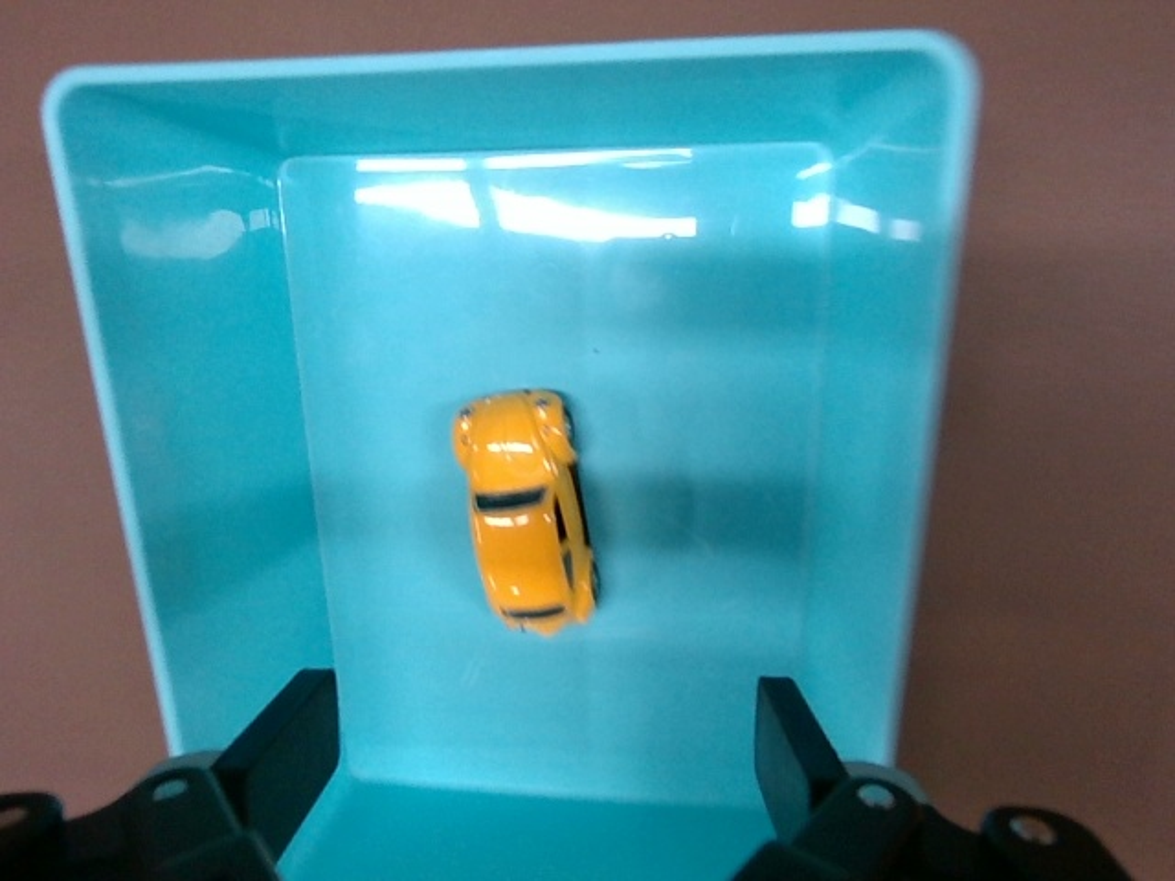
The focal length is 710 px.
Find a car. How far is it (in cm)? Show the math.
Location: (527, 536)
Edge pixels: (504, 393), (549, 635)
Size in the image = sqrt((549 - 504)^2 + (635 - 393)^2) = 246 px
Real size ≈ 10.2 cm
Distance = focal length * real size / size in the image = 710 * 10.2 / 246 = 29.4 cm
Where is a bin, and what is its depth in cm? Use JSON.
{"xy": [111, 368], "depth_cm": 21.5}
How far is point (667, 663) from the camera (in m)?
0.323
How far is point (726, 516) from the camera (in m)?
0.300
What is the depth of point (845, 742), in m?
0.259
